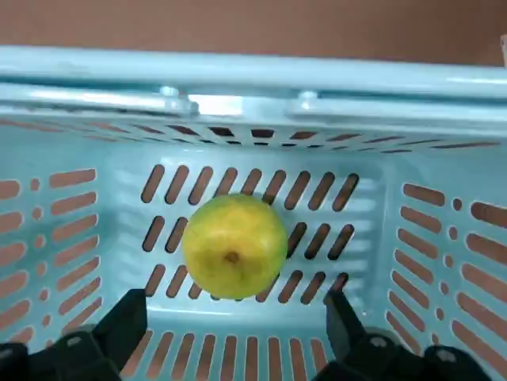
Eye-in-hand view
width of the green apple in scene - 0.079m
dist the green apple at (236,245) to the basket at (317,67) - 0.150m
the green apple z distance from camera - 0.218m
